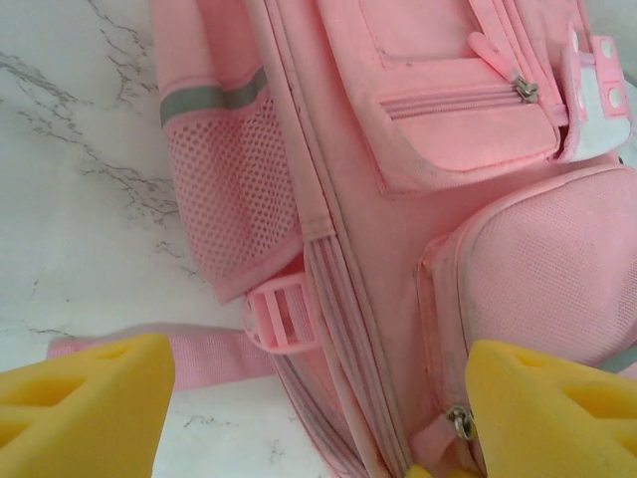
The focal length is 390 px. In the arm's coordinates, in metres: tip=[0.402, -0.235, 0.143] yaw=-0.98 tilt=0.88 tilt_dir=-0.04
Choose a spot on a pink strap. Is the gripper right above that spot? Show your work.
Pink strap: at (215, 356)
Where the gripper would land: (179, 351)
Offset right in the image ~ 0.019 m
Offset up in the image ~ -0.003 m
Image right, in the arm's axes = (cos(yaw), sin(yaw)) = (cos(-0.98), sin(-0.98)) = (0.557, -0.830)
Image up, in the arm's axes = (-sin(yaw), cos(yaw)) = (0.830, 0.557)
Move = offset right * image right + offset up * image up = 0.019 * (0.557, -0.830) + (-0.003) * (0.830, 0.557) = (0.008, -0.017) m
New position = tip + move = (0.402, -0.235) + (0.008, -0.017) = (0.410, -0.252) m
Length of the move = sqrt(0.008**2 + (-0.017)**2) = 0.019 m
Lined up (within 0.02 m)? 0.019 < 0.02, so yes
